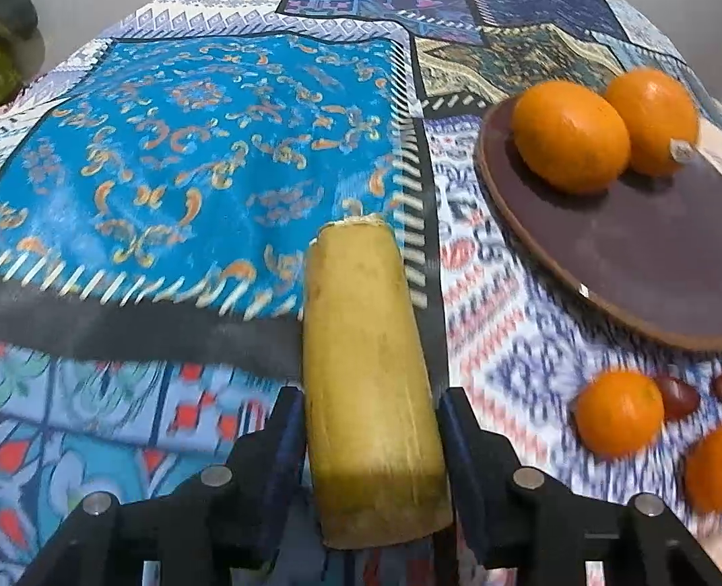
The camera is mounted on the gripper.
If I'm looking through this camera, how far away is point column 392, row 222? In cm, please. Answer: 17.7 cm.
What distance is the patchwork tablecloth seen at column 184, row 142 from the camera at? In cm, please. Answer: Its depth is about 17.6 cm.
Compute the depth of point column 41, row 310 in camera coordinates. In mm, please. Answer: Close to 137 mm.
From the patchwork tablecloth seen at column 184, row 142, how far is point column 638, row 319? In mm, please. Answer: Around 213 mm, point to point.
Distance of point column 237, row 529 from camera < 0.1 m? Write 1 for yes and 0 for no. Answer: 1
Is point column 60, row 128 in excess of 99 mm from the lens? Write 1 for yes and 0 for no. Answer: 1
